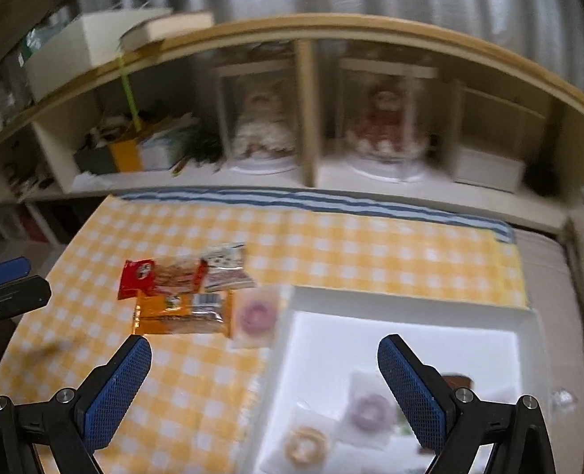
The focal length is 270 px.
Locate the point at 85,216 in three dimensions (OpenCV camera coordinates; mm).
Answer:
(-605, -74, 641)

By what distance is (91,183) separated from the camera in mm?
571

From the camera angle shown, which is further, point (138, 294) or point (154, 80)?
point (154, 80)

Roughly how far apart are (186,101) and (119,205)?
36.2cm

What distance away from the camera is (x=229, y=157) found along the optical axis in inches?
20.09

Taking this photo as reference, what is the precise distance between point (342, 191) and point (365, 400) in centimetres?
31.2

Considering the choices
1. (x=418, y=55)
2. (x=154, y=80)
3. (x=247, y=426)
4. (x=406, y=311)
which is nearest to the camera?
(x=247, y=426)

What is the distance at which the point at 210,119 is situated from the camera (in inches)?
25.95

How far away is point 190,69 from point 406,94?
521mm

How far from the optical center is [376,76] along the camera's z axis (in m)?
0.414

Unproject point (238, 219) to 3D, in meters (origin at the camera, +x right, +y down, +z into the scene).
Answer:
(-0.080, -0.027, 0.402)

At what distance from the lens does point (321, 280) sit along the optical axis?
32.7 centimetres

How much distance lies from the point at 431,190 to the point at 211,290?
0.394m

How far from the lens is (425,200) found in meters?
0.414

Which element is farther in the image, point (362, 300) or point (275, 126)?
point (275, 126)

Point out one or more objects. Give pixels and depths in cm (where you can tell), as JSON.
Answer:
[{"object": "orange packet", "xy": [184, 315], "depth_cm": 27.3}, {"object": "red packet", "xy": [138, 276], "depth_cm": 31.1}, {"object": "low wooden shelf", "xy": [308, 113], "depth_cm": 36.8}, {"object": "white packet", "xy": [226, 268], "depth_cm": 31.7}, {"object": "pink ring sweet", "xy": [256, 316]}, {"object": "white tray", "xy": [281, 348], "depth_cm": 24.7}]

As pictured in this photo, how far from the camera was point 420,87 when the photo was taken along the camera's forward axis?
0.361 m

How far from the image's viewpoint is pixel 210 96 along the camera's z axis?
0.619 meters
